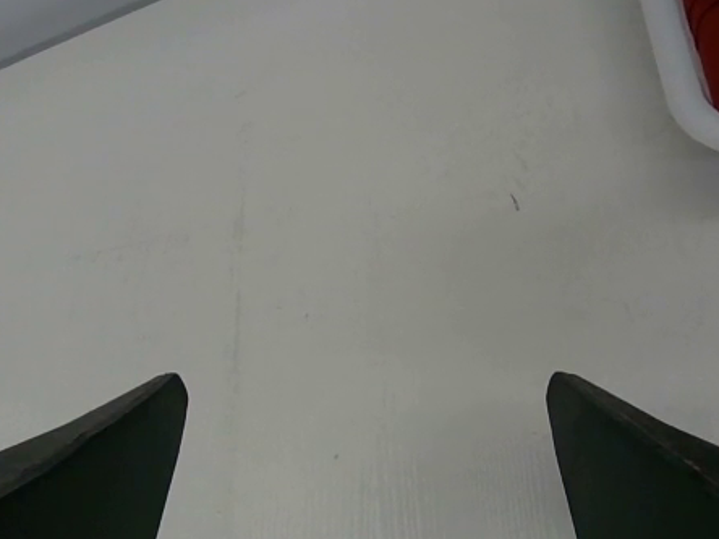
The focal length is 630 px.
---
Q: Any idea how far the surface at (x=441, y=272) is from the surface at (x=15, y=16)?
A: 56.9 cm
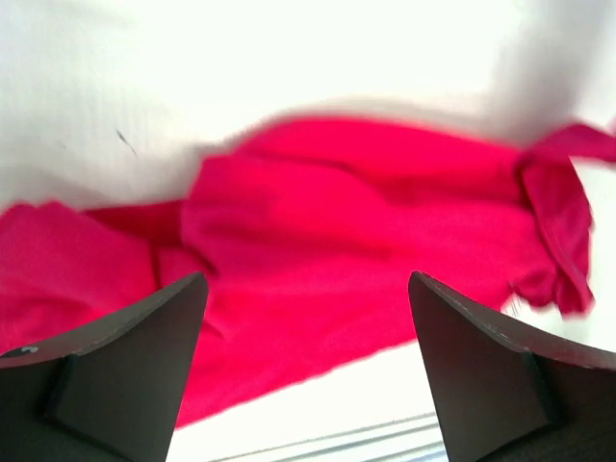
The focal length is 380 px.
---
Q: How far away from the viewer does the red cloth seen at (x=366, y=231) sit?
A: 28.3 cm
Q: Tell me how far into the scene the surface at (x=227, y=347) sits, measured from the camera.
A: 30.7 cm
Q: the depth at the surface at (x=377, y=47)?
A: 27.8 cm
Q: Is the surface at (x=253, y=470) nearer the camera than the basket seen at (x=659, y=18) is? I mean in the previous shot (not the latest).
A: no
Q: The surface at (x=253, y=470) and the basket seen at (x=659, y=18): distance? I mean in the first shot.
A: 36.7 cm
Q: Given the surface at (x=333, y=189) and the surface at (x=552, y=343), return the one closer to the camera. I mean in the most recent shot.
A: the surface at (x=552, y=343)
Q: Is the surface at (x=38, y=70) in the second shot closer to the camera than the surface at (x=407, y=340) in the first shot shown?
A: yes
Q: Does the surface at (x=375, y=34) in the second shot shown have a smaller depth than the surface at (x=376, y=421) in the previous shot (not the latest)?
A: yes
